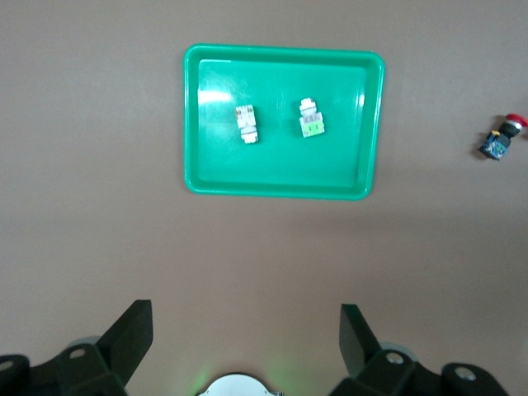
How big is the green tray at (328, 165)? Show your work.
Real size ≈ 33.8 cm
Edges: (184, 117), (378, 127)
Size in the image = sqrt((378 - 184)^2 + (127 - 117)^2) = 194 px
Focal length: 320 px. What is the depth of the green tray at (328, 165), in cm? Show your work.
Depth = focal length * real size / size in the image = 320 * 33.8 / 194 = 55.8 cm
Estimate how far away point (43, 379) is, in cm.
10.0
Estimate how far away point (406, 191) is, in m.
0.608
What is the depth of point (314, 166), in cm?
59.5
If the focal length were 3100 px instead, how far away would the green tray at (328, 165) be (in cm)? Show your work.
Depth = focal length * real size / size in the image = 3100 * 33.8 / 194 = 540.1 cm
